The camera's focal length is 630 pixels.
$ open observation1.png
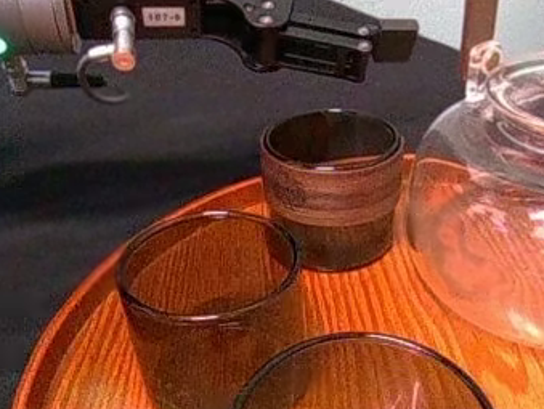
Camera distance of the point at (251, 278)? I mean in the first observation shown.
10.7 inches
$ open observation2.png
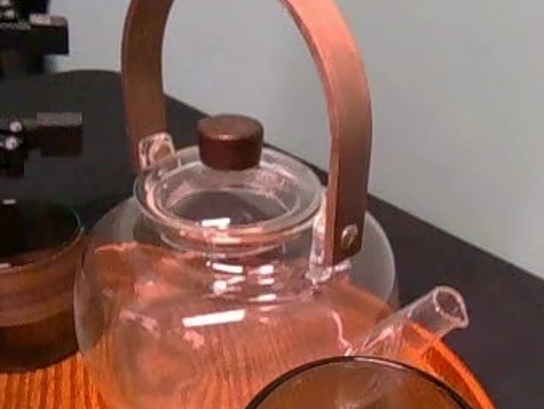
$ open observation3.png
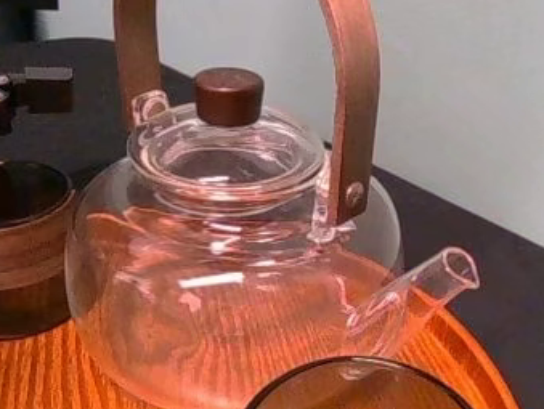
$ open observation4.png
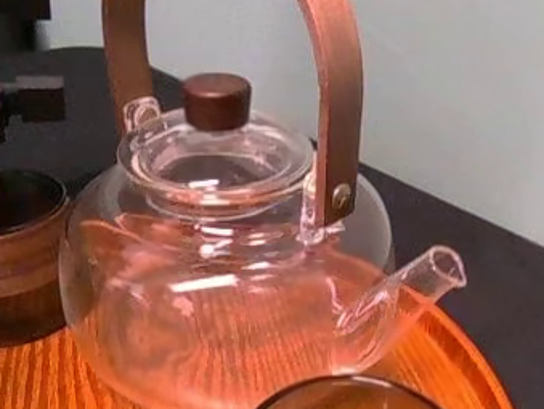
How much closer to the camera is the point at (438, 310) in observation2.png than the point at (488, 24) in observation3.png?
7.1 inches
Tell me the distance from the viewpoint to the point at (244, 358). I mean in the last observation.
8.9 inches
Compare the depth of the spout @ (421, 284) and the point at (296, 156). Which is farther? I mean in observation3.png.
The point at (296, 156)
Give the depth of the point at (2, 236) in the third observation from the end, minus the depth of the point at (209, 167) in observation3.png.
3.8 inches
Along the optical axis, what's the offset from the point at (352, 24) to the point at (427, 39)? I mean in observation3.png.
9.2 inches
